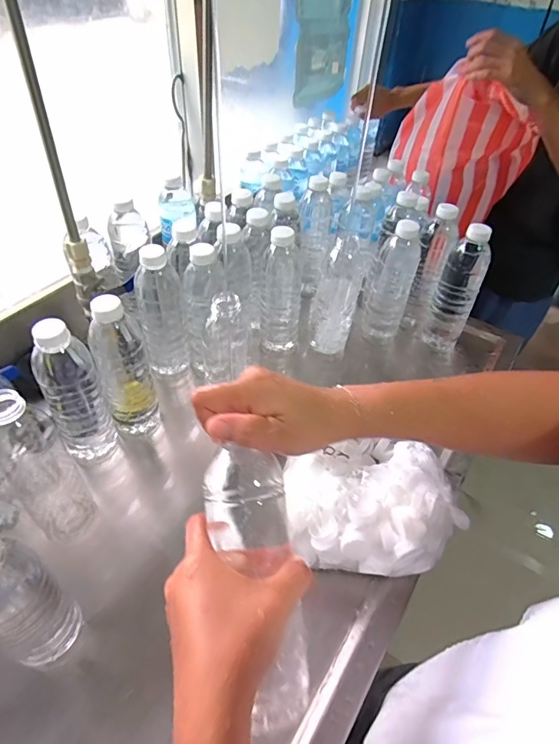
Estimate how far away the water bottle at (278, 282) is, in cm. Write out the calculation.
Endpoints: (282, 225), (278, 354)
Real span ≈ 19.2 cm
Span in the image = √((282 − 278)² + (354 − 225)²) = 129 px
Focal length ≈ 460 px
Depth = focal length × real span / span in the image = 460 × 19.2 / 129 = 68.5 cm
